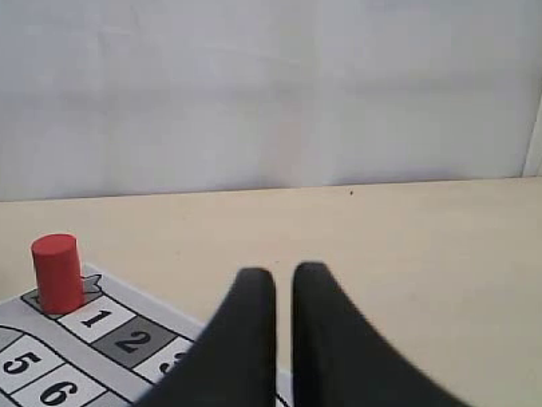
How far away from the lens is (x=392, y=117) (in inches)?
28.99

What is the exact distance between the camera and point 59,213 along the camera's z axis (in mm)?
720

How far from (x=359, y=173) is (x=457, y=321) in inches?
10.90

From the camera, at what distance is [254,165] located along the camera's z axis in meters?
0.756

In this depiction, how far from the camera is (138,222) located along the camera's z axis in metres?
0.693

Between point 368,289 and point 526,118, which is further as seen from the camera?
point 526,118

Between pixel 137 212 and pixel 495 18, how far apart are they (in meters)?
0.431

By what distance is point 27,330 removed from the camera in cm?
51.3

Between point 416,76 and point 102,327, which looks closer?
point 102,327

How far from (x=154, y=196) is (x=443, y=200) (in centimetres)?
32.3

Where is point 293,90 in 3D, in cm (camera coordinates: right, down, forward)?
(2.5, -12.4, 71.5)

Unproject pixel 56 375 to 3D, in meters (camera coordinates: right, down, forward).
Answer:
(-0.147, 0.117, 0.460)

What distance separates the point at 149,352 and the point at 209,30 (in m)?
0.347

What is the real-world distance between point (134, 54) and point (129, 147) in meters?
0.110

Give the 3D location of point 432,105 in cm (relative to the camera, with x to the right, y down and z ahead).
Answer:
(18.0, -10.9, 73.1)

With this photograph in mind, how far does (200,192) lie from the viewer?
0.766 metres

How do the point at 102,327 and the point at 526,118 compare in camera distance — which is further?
the point at 526,118

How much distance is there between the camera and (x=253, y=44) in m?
0.687

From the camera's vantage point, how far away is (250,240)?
0.651m

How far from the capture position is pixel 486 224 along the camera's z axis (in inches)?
26.49

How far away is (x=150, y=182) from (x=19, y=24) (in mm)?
220
